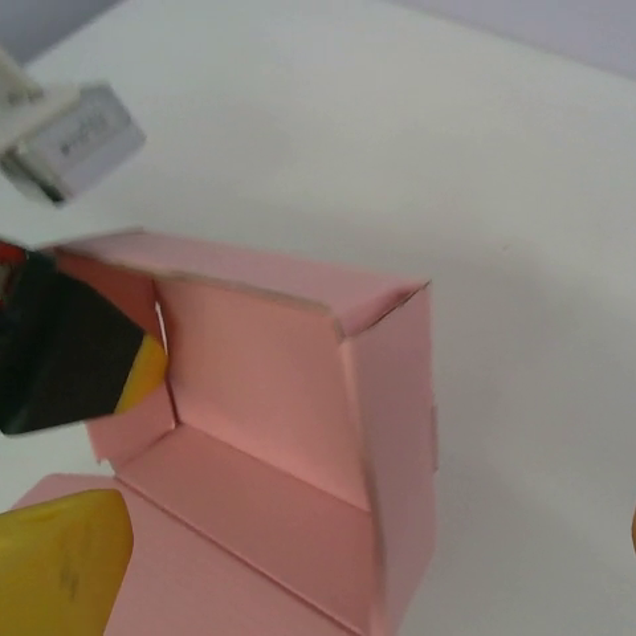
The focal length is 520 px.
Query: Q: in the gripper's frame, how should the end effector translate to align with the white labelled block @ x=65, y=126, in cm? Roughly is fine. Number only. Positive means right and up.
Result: -10, +6
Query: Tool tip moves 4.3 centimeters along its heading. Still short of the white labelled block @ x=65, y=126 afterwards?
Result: yes
